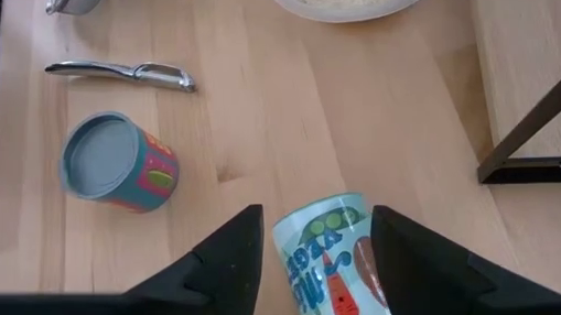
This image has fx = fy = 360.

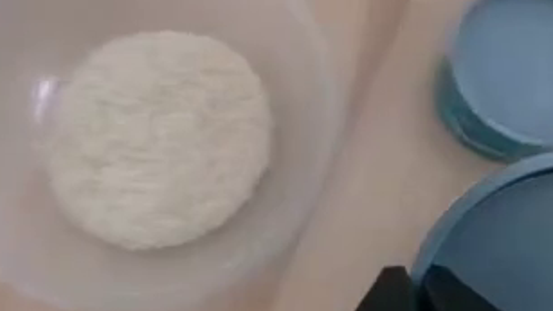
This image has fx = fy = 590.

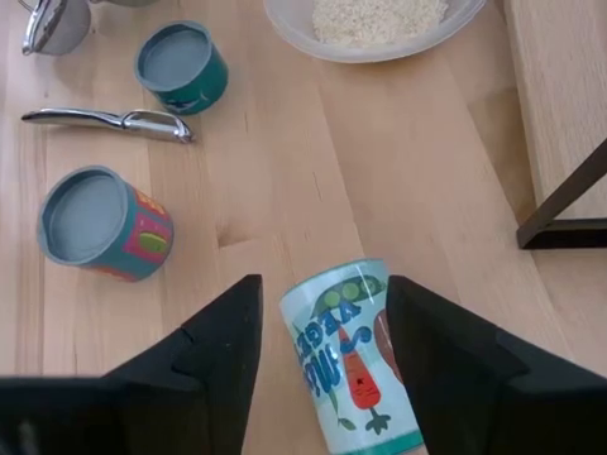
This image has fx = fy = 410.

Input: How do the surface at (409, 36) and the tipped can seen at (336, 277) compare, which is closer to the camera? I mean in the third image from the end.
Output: the tipped can seen at (336, 277)
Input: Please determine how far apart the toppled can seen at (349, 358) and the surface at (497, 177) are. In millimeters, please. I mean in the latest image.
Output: about 155 mm
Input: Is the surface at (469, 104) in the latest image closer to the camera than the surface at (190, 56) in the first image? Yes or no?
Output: yes
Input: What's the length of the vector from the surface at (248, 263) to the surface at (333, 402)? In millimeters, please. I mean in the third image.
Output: about 116 mm
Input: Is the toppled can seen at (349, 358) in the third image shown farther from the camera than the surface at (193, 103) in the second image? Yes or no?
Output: no
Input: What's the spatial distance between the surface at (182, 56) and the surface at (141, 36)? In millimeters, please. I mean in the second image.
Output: about 21 mm
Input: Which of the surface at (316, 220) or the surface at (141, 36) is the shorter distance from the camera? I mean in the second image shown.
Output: the surface at (316, 220)
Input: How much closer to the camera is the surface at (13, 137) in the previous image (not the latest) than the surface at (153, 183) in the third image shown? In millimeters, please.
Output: 47 mm
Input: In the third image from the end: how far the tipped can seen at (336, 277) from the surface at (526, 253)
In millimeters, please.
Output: about 131 mm
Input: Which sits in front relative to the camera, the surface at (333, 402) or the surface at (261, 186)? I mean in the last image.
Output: the surface at (333, 402)
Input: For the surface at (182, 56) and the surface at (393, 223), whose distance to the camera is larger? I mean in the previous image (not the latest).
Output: the surface at (182, 56)
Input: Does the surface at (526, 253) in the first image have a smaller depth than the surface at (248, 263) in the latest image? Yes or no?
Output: yes
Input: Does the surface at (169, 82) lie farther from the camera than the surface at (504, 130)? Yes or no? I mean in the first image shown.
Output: yes
